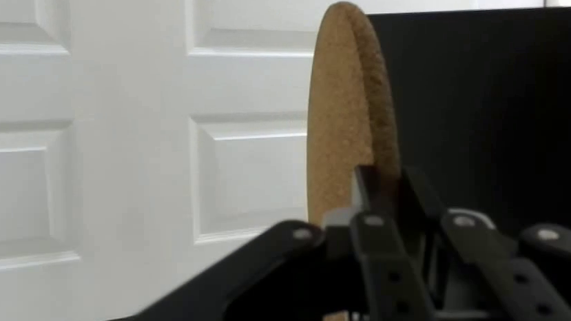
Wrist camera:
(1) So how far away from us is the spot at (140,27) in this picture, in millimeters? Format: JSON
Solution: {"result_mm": 751}
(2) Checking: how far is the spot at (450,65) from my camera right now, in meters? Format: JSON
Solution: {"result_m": 0.331}
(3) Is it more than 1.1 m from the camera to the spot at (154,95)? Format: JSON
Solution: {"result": false}
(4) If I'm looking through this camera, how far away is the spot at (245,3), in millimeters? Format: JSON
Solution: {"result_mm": 804}
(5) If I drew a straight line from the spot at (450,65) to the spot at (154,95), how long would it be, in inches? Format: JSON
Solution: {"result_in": 21.2}
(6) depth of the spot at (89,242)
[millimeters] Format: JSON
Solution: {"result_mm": 770}
